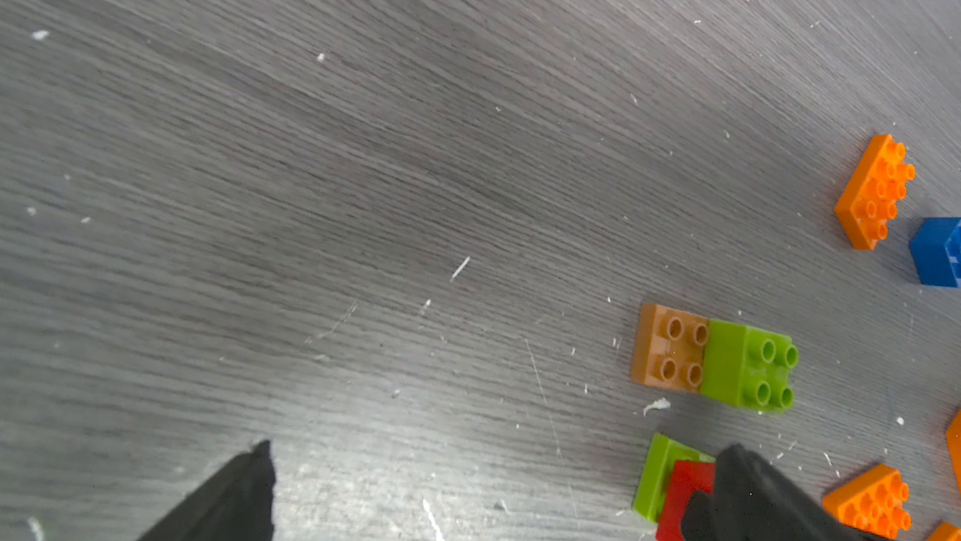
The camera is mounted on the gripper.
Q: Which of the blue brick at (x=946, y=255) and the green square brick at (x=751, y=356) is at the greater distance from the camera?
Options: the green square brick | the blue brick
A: the blue brick
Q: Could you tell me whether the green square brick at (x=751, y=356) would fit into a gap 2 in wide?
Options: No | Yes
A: Yes
